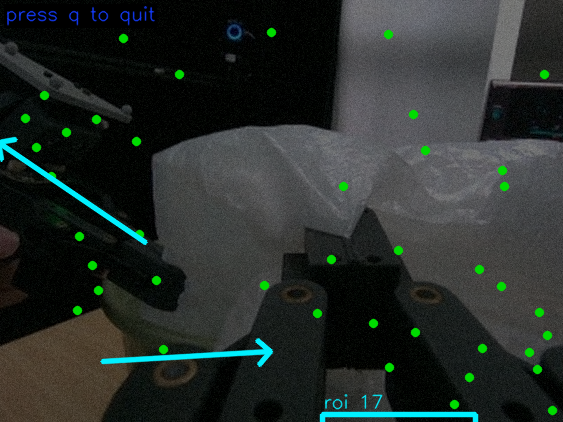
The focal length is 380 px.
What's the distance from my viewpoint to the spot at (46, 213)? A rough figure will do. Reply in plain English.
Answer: From where the picture was taken, the spot at (46, 213) is about 192 millimetres away.
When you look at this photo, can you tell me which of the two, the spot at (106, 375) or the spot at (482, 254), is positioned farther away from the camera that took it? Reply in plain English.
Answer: Measured from the camera, the farther of the spot at (106, 375) and the spot at (482, 254) is the spot at (106, 375).
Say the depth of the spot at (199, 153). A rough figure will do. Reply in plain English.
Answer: Measured from the camera, the spot at (199, 153) is 145 millimetres away.
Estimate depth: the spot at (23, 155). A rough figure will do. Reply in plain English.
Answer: From where the picture was taken, the spot at (23, 155) is about 200 millimetres away.
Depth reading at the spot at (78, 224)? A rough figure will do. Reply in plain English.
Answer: The spot at (78, 224) appears at a camera distance of 196 millimetres.
